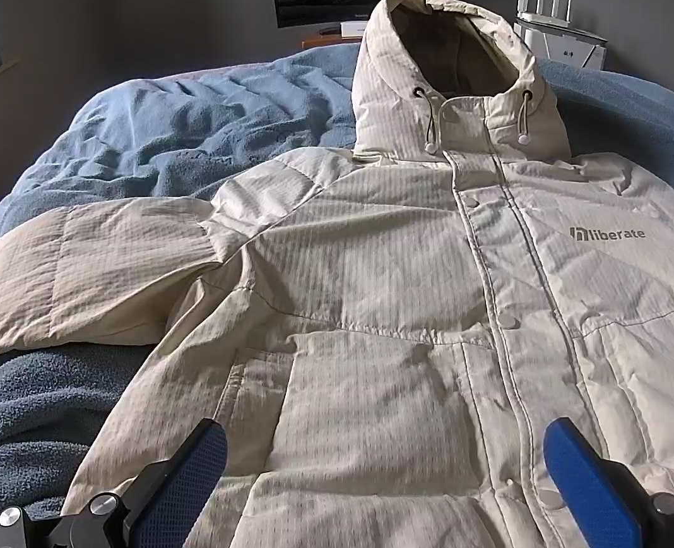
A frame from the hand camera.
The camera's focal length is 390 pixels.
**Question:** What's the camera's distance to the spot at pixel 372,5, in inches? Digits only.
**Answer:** 49.6

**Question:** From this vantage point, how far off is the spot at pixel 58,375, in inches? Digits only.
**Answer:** 7.9

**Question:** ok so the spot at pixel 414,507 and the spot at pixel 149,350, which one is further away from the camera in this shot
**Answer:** spot at pixel 149,350

